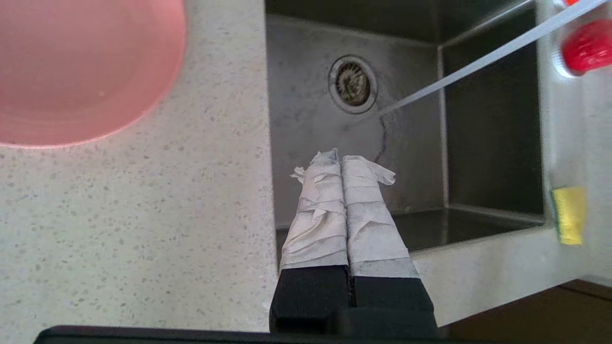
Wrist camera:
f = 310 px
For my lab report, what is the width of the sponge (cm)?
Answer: I'd estimate 5.1 cm.
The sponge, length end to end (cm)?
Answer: 9.6 cm end to end.
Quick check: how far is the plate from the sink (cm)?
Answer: approx 38.1 cm
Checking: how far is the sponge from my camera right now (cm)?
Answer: Depth: 51.3 cm.
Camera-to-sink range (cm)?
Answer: 57.6 cm.
